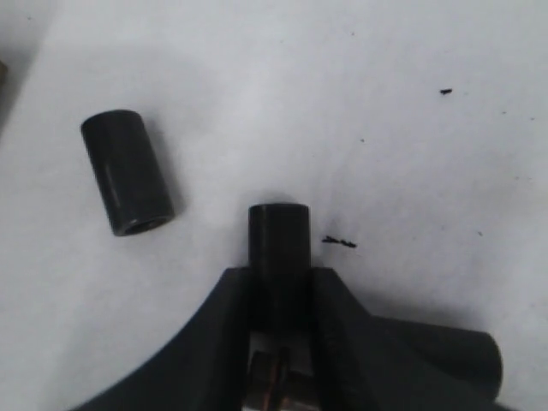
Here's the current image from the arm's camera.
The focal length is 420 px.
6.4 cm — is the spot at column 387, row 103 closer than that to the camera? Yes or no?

No

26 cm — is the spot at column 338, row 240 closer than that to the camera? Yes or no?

Yes

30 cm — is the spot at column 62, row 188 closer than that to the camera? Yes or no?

Yes

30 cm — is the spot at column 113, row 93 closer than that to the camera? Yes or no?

Yes

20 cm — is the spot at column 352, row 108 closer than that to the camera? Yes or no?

Yes

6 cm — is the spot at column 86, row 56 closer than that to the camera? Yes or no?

No

